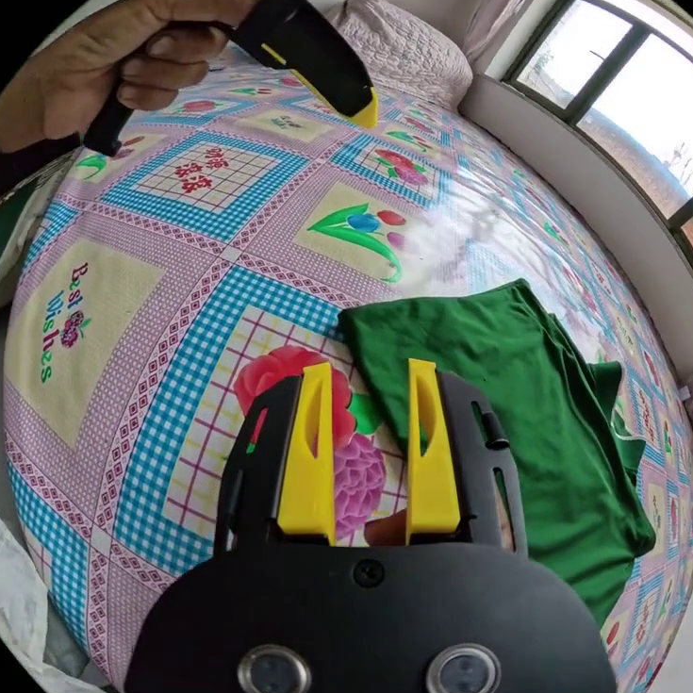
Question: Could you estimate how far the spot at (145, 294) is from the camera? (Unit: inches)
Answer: I'd say 8.1 inches.

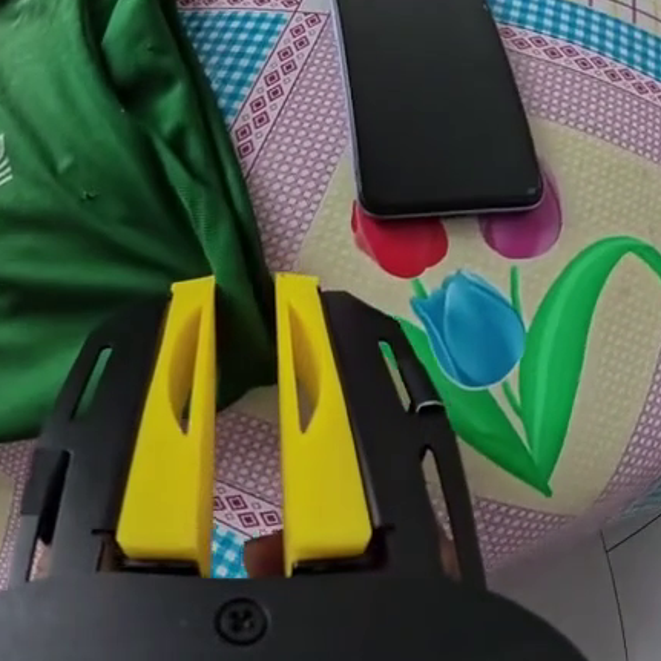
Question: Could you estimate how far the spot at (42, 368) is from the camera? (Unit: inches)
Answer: I'd say 6.4 inches.

